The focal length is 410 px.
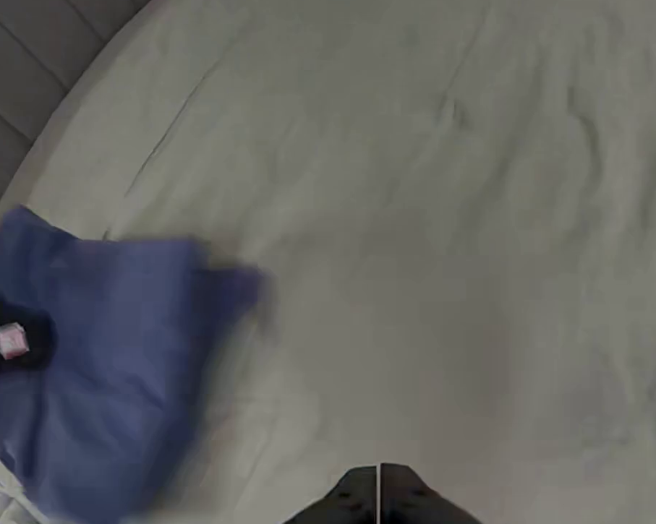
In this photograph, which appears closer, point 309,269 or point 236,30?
point 309,269

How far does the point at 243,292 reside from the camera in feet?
0.770

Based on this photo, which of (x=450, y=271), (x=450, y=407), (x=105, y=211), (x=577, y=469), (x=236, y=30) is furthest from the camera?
(x=236, y=30)

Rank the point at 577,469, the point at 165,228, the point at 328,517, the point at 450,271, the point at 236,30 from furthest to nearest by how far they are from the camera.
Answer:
the point at 236,30 > the point at 165,228 > the point at 450,271 > the point at 577,469 > the point at 328,517

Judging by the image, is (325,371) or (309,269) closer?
(325,371)

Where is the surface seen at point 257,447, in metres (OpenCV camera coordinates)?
(-0.036, 0.090, 0.186)

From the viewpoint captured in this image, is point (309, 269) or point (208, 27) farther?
point (208, 27)

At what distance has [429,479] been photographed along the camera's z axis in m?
0.147

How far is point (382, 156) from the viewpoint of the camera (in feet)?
0.784

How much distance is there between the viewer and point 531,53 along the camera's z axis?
23.4cm

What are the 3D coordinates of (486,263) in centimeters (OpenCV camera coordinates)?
(7.3, 0.0, 18.1)

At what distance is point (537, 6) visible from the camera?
0.257 m

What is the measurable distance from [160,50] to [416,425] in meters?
0.602

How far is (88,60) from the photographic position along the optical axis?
2.559 ft

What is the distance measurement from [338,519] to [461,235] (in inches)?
5.94

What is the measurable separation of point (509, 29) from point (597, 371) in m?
0.247

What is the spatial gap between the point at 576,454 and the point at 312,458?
11.5 cm

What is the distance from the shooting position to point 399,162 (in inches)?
9.13

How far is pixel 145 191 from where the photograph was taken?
0.339 m

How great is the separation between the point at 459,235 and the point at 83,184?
16.45 inches

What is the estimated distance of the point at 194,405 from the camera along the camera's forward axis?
0.694 ft

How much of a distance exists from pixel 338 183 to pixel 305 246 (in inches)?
1.75

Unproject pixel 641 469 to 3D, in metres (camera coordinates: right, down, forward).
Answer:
(0.118, 0.078, 0.111)
